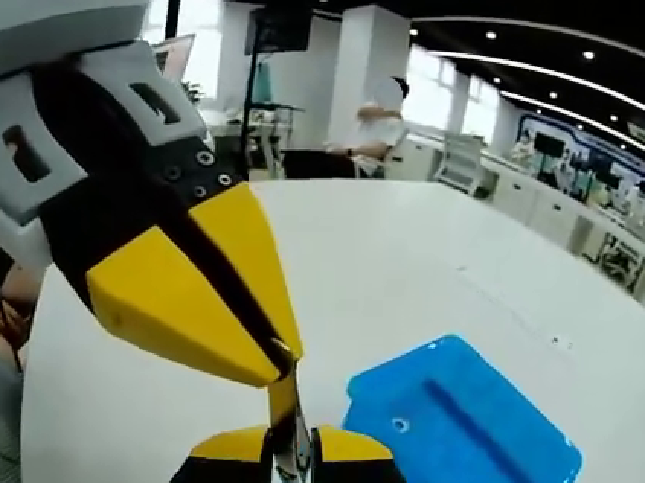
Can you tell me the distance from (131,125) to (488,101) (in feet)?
21.356

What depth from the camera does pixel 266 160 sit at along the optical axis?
7.321ft

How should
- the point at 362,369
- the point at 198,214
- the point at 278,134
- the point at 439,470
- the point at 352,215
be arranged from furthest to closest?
the point at 278,134, the point at 352,215, the point at 362,369, the point at 439,470, the point at 198,214

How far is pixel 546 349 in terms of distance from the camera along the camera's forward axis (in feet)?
1.094

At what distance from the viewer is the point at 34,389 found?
0.163 metres

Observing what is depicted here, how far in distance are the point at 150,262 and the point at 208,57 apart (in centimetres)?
430.5

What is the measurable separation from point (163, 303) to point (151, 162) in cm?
4.0

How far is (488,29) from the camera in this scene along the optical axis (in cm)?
300.2

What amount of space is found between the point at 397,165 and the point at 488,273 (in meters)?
2.825

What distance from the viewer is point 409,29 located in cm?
332.0

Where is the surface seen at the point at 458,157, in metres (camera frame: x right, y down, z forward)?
(1.181, -0.736, 2.564)

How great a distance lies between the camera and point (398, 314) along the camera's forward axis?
35.7cm

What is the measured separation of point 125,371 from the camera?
0.214m

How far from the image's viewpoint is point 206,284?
0.218ft

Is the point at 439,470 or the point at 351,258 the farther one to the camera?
the point at 351,258

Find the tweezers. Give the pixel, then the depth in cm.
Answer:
(288,460), 8.5 cm

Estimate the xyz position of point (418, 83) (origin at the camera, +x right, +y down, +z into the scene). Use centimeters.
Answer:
(152.6, -246.4, 443.2)

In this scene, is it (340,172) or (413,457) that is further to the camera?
(340,172)

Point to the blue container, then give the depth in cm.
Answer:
(464,438), 20.9 cm
